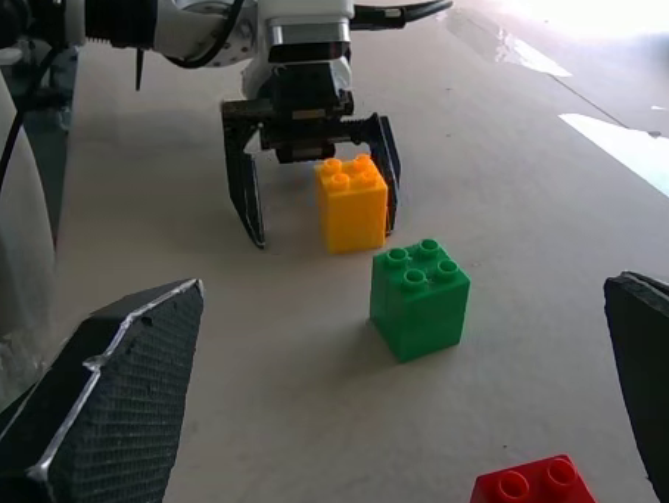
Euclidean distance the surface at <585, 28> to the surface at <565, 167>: 298 mm
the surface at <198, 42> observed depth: 345 mm
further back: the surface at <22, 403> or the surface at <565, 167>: the surface at <565, 167>
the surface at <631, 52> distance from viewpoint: 532 mm
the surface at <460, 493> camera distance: 205 mm
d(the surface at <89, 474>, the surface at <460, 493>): 169 mm
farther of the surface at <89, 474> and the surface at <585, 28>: the surface at <585, 28>
